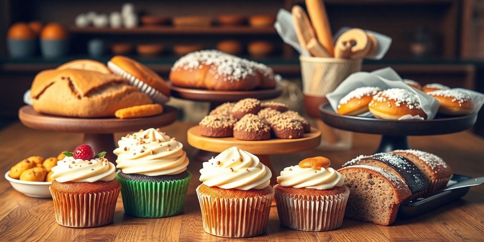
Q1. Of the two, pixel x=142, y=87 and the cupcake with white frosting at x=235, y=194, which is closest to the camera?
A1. The cupcake with white frosting at x=235, y=194

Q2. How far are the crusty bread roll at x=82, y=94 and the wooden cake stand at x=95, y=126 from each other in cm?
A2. 4.4 centimetres

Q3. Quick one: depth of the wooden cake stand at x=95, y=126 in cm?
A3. 103.6 centimetres

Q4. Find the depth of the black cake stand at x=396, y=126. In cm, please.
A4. 101.1 centimetres

